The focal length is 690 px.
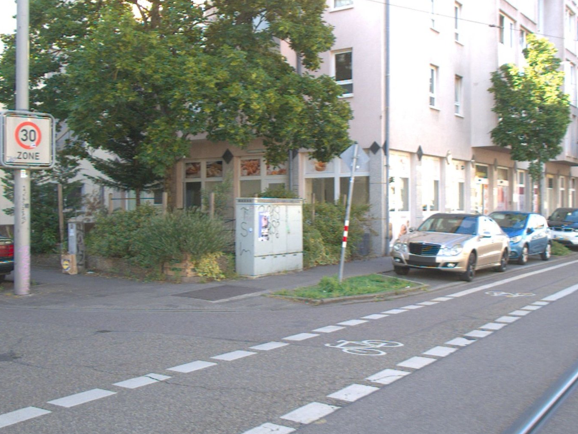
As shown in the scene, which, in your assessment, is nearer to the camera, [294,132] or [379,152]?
[294,132]

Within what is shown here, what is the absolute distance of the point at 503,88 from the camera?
1027 inches

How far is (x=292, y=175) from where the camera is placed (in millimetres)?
22975

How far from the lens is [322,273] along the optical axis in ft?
51.4

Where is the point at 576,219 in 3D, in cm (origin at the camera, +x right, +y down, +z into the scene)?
(1133, 10, 2764)

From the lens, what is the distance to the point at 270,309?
11245mm

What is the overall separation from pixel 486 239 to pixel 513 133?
411 inches

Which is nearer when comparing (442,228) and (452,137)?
(442,228)

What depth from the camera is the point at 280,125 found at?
50.0 feet

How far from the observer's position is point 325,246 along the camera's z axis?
18051 mm

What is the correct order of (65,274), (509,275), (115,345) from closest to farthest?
1. (115,345)
2. (65,274)
3. (509,275)

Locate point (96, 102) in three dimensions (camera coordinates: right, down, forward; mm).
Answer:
(-3826, -2180, 13529)

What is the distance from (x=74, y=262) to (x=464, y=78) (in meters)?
17.6

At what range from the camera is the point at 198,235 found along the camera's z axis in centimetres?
1374

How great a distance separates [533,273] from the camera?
17.0 meters

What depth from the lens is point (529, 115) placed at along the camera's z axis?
24835mm

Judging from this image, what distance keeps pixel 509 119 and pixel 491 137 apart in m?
1.68

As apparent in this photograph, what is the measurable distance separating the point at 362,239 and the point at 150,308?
9.32 m

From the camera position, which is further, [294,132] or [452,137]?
[452,137]

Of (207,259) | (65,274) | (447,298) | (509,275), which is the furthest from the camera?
(509,275)

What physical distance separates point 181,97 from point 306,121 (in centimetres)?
360

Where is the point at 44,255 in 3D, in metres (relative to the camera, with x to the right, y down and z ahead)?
(-6.20, 0.94, 17.24)

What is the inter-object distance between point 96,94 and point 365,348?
849 centimetres
